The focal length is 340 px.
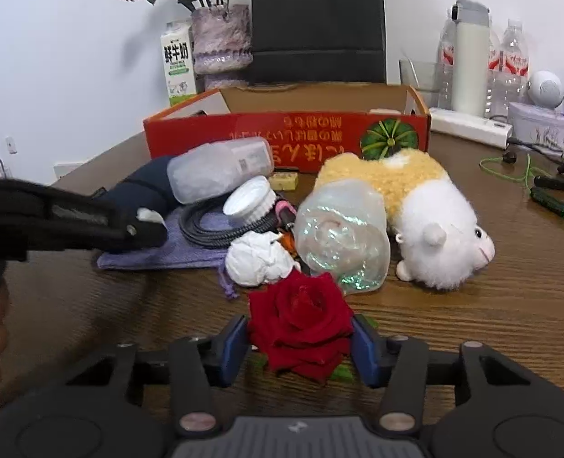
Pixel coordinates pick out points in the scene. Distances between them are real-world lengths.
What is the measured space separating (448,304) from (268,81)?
567 mm

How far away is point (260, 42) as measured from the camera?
1.924ft

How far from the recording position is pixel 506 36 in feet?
1.585

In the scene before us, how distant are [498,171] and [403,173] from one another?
21.9cm

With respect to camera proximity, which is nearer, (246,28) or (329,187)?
(329,187)

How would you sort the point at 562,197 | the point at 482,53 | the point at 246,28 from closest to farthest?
the point at 562,197, the point at 482,53, the point at 246,28

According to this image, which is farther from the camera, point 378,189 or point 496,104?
point 496,104

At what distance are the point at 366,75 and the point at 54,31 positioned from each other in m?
1.056

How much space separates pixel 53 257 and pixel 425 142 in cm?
37.8

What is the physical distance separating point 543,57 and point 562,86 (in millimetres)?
77

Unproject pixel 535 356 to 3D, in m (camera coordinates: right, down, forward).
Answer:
(0.139, 0.070, 0.139)

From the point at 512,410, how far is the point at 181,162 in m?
0.286

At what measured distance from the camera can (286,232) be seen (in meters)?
0.235

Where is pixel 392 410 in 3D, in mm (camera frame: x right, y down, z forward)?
(22, 36, 58)

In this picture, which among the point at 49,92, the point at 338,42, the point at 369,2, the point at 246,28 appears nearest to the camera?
the point at 369,2

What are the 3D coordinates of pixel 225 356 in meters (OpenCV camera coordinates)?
(-0.016, 0.036, 0.092)

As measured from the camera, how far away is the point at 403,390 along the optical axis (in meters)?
0.065

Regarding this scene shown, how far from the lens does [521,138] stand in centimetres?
41.8

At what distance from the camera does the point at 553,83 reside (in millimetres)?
455

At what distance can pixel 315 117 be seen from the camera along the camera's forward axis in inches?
12.72

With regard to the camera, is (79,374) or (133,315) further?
(133,315)

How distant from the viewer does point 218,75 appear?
64.5 centimetres

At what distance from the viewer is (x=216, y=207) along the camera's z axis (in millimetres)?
301
